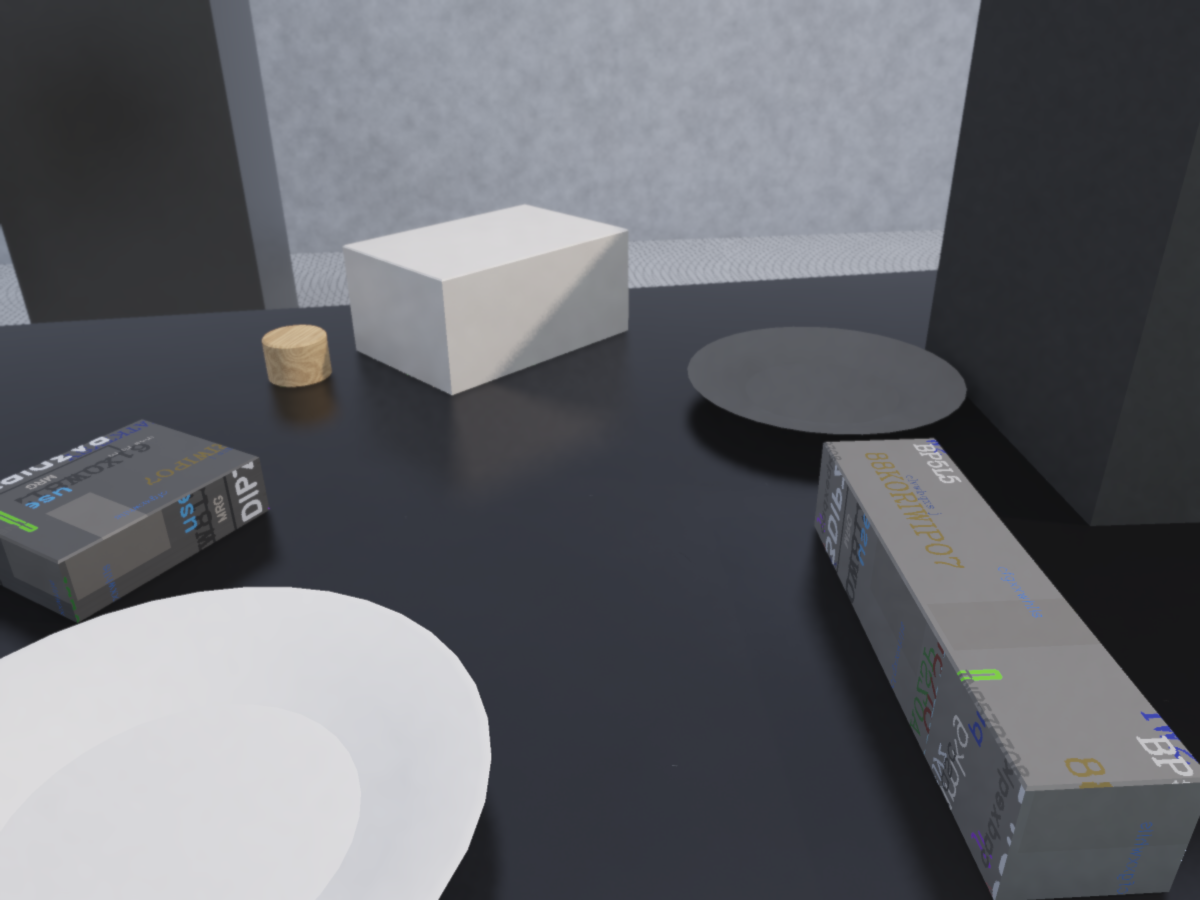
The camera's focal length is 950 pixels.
(1) i wonder if the cylinder is wider than 70 millimetres
Answer in JSON.
Solution: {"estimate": false}
(2) how long is the box at (487, 294) actually, not in the image
Use millimeters. Answer in JSON.
Solution: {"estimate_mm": 172}
(3) Tell me the distance between the camera and the cylinder. Use millimeters. Answer in JSON.
Solution: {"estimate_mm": 530}
(4) How distant is the cylinder at (297, 356) from the box at (487, 294) in millimeters? Answer in JSON.
Solution: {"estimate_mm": 113}
